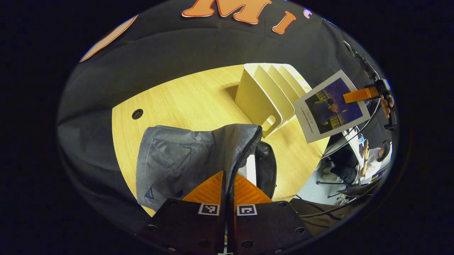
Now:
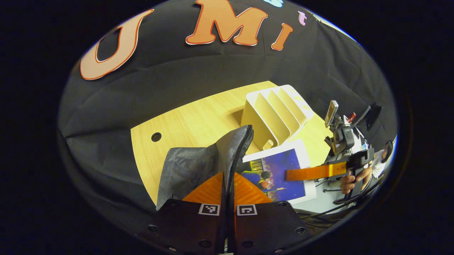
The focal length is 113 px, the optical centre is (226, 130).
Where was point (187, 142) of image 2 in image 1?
[171, 118]
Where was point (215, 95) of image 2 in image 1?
[207, 71]
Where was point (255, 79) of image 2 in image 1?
[252, 59]
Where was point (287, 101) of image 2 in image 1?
[288, 78]
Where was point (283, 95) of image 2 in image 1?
[284, 72]
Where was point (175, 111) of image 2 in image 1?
[161, 86]
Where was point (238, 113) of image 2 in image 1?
[233, 88]
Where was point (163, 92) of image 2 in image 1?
[150, 64]
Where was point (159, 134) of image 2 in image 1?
[140, 111]
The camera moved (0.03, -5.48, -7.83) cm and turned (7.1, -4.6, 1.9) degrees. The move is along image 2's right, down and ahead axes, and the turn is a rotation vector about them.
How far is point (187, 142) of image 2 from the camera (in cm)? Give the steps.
Match in image 1: (171, 118)
Lens distortion: too large to triangulate
Depth by eye ≈ 47.5 cm
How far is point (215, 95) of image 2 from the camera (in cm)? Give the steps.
Match in image 1: (207, 71)
Lens distortion: too large to triangulate
Depth by eye ≈ 68.7 cm
